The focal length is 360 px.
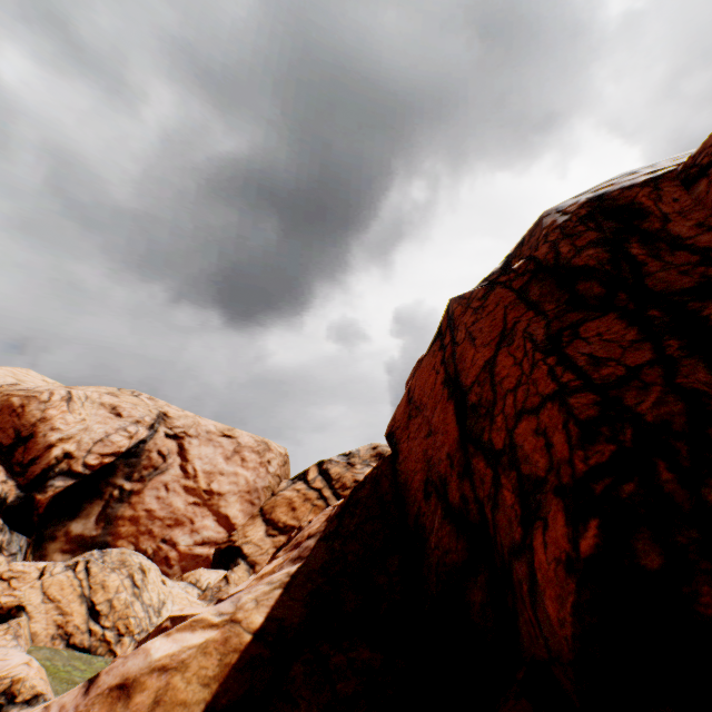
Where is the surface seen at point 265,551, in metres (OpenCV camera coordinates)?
(-8.01, 17.25, 31.45)

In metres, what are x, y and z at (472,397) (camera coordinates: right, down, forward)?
(3.00, 1.08, 9.20)

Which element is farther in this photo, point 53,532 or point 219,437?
point 219,437

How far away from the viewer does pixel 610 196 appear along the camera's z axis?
9.56 metres

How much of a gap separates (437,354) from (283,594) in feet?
28.0

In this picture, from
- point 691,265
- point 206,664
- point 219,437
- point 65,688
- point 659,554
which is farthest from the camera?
point 219,437

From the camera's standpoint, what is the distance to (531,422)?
22.0 feet

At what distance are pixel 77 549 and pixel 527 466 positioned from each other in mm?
36658

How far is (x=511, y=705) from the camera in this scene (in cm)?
472

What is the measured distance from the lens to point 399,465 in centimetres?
1234

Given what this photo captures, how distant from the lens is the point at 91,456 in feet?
99.9

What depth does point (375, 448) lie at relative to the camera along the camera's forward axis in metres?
46.0

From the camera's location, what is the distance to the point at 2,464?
26766 mm

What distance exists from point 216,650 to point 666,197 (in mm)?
14303

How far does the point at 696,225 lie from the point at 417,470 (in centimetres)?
899

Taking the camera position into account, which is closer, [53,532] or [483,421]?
[483,421]

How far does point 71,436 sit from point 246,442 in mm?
16160

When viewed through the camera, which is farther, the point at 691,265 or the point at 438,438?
the point at 438,438

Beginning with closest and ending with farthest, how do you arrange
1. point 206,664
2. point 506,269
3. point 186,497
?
point 206,664
point 506,269
point 186,497

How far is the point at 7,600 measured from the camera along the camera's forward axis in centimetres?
1750

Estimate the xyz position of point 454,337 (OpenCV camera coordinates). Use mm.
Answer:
(3241, -604, 11719)

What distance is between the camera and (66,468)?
28.8m

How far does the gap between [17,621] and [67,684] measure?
4684 millimetres
